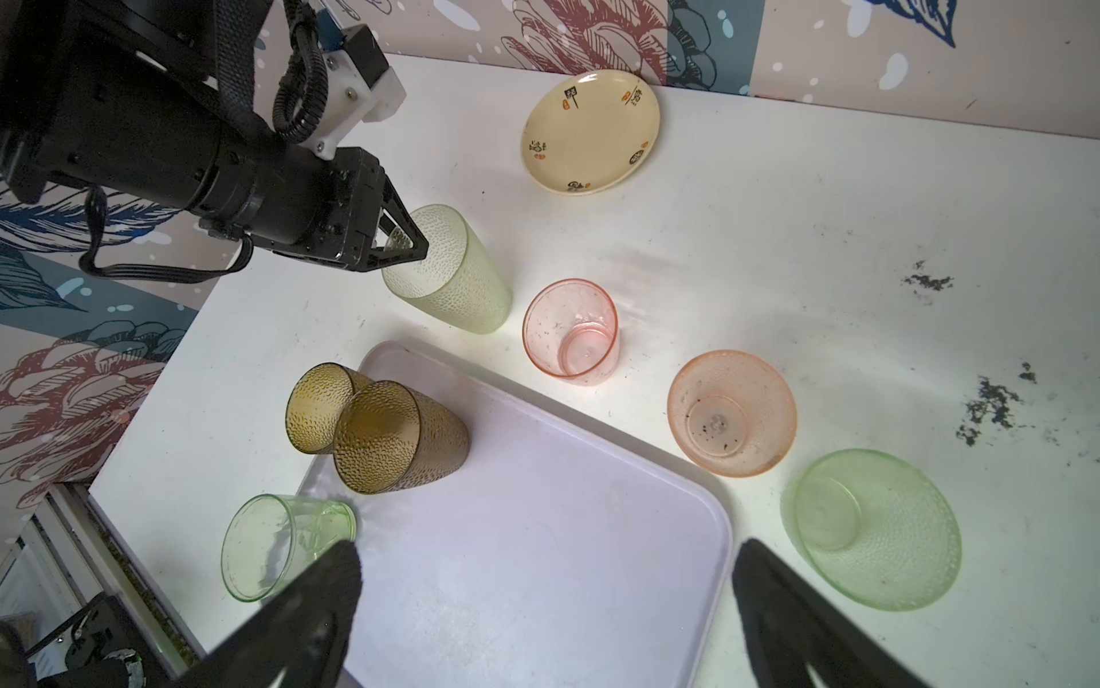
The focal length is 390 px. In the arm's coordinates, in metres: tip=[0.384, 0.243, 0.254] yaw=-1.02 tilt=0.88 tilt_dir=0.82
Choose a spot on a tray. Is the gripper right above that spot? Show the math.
Tray: pixel (547, 567)
Going straight down, the gripper lands at: (639, 521)
Error right in the picture ≈ -0.077 m
Error up in the picture ≈ -0.034 m
Picture right, in the arm's axes = (cos(yaw), sin(yaw)) = (cos(-1.02), sin(-1.02)) = (0.523, -0.852)
Picture up, in the arm's axes = (-sin(yaw), cos(yaw)) = (0.852, 0.523)
Move = error right × picture right + error up × picture up = -0.077 × (0.523, -0.852) + (-0.034) × (0.852, 0.523) = (-0.069, 0.048) m
New position = tip + move = (0.384, 0.243) + (-0.069, 0.048) = (0.315, 0.291) m
Distance to move = √((-0.069)² + 0.048²) = 0.084 m
Lined up (within 0.02 m)? 0.084 ≥ 0.02, so no
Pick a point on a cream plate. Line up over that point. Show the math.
Cream plate: pixel (590, 132)
Going straight down, the gripper lands at: (639, 521)
Error right in the picture ≈ -0.023 m
Error up in the picture ≈ 0.371 m
Picture right, in the arm's axes = (cos(yaw), sin(yaw)) = (cos(-1.02), sin(-1.02)) = (0.523, -0.852)
Picture up, in the arm's axes = (-sin(yaw), cos(yaw)) = (0.852, 0.523)
Move = error right × picture right + error up × picture up = -0.023 × (0.523, -0.852) + 0.371 × (0.852, 0.523) = (0.304, 0.214) m
New position = tip + move = (0.384, 0.243) + (0.304, 0.214) = (0.688, 0.457) m
Distance to move = √(0.304² + 0.214²) = 0.372 m
Lined up before moving (within 0.02 m)? 0.372 ≥ 0.02, so no
